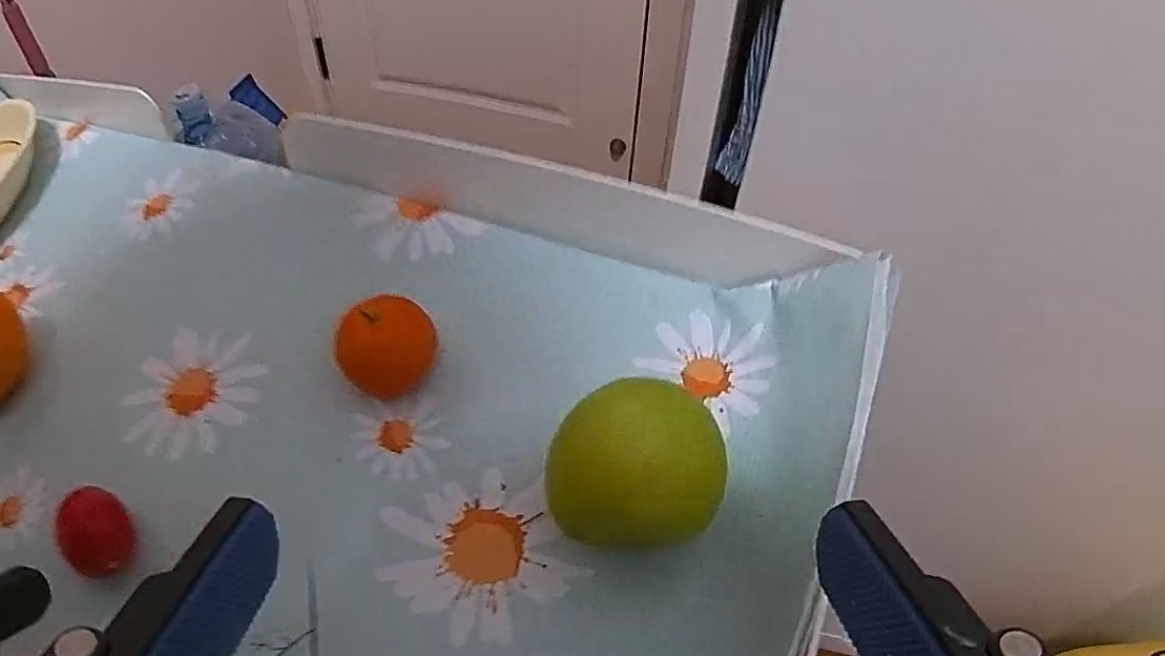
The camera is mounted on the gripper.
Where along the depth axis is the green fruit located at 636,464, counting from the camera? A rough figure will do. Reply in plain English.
0.16 m from the camera.
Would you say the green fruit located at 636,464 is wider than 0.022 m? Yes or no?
Yes
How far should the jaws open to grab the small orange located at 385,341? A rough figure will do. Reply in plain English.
0.03 m wide.
